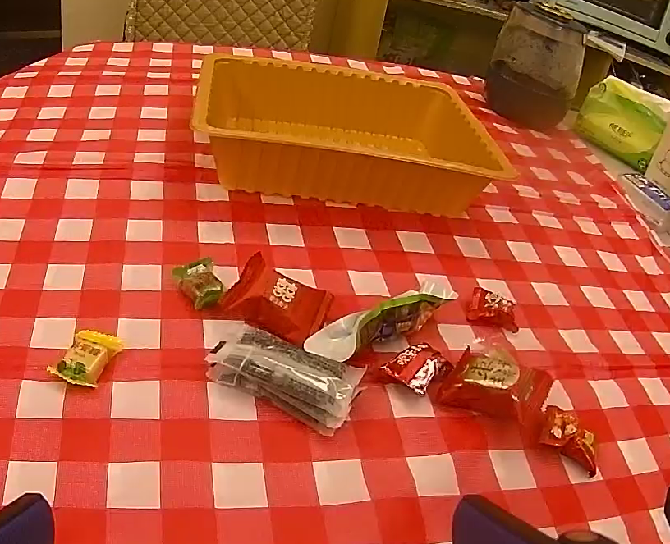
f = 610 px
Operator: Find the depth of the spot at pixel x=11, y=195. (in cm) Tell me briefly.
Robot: Roughly 45.7 centimeters.
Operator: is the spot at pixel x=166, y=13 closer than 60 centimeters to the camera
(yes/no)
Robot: No
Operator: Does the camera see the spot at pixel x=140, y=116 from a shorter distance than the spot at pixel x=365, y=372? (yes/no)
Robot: No
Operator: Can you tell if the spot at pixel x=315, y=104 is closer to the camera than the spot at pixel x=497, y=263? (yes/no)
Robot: No
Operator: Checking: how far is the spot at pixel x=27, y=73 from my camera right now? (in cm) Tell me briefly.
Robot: The depth is 65.9 centimeters.
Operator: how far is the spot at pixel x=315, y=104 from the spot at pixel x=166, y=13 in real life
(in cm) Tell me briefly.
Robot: Close to 83.1 centimeters.
